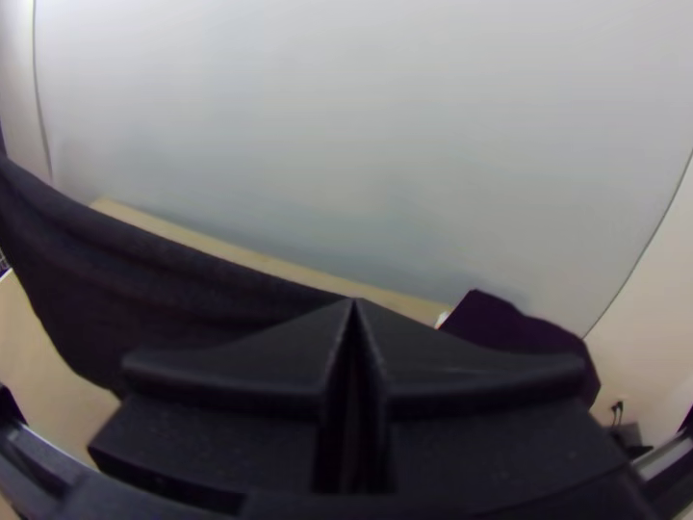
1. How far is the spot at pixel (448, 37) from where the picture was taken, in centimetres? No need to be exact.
42 centimetres
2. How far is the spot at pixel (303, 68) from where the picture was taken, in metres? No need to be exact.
0.51 metres
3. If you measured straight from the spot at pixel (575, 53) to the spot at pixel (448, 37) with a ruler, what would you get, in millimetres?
232 millimetres
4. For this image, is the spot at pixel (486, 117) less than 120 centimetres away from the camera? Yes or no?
yes
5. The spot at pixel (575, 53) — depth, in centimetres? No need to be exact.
38 centimetres
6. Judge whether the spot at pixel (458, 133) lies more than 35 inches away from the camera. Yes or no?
no
